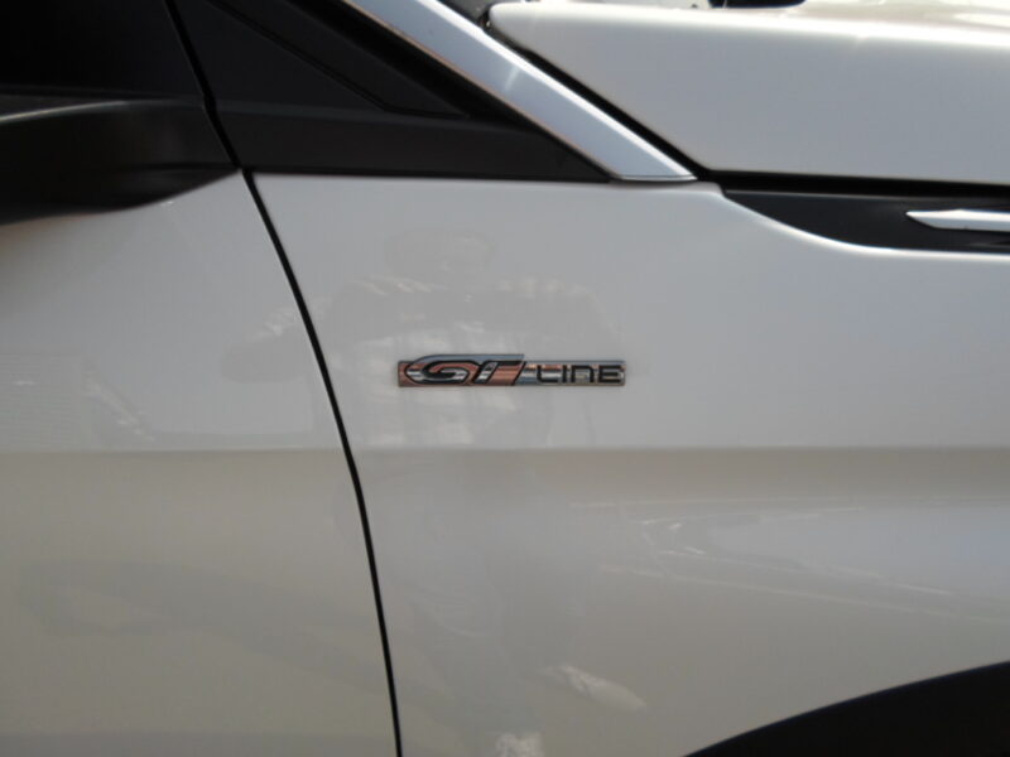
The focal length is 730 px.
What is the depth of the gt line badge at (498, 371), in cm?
47.2
